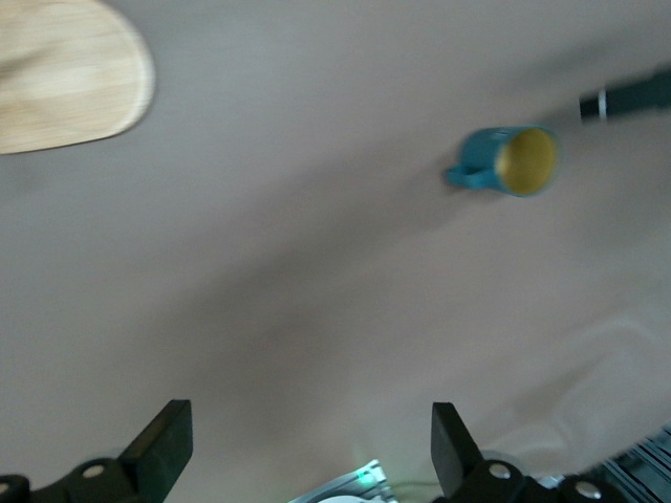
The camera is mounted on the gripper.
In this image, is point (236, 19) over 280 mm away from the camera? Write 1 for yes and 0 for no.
1
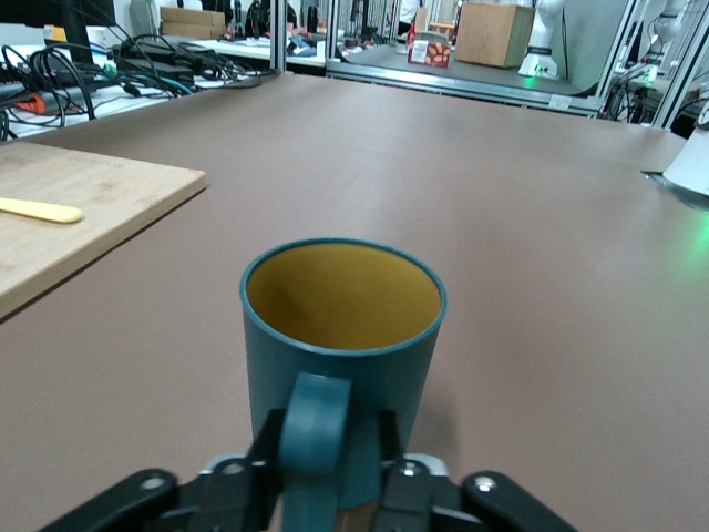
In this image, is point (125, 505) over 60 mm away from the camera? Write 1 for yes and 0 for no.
1
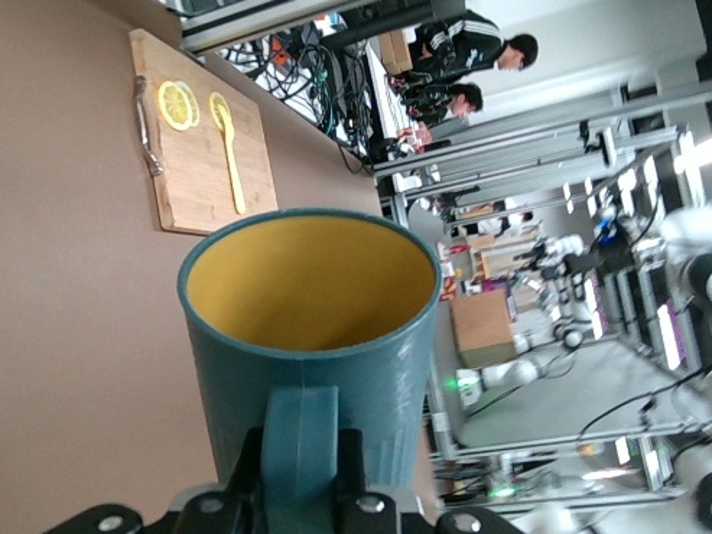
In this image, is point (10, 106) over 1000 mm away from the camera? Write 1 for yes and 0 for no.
0
